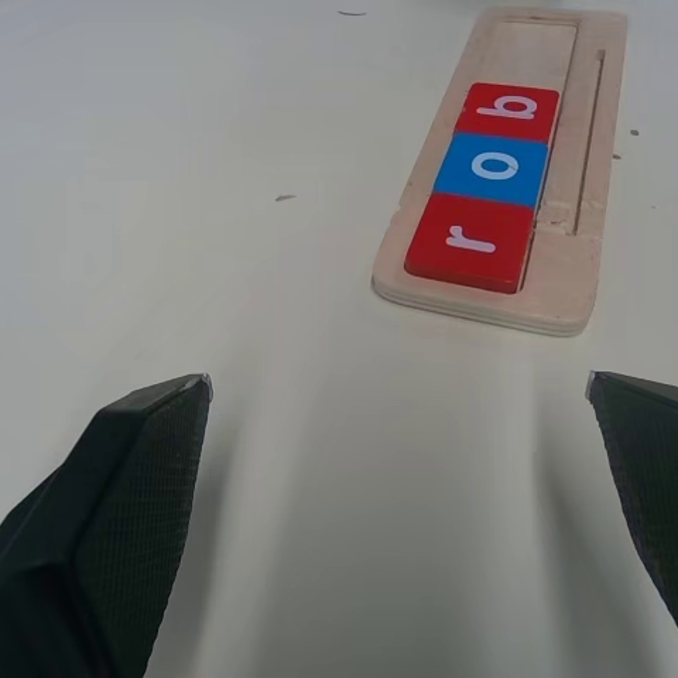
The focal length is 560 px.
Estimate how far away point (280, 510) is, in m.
0.122
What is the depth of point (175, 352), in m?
0.150
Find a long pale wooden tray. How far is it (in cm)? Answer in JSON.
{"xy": [571, 52], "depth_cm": 21.7}
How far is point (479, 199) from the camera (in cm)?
16.1
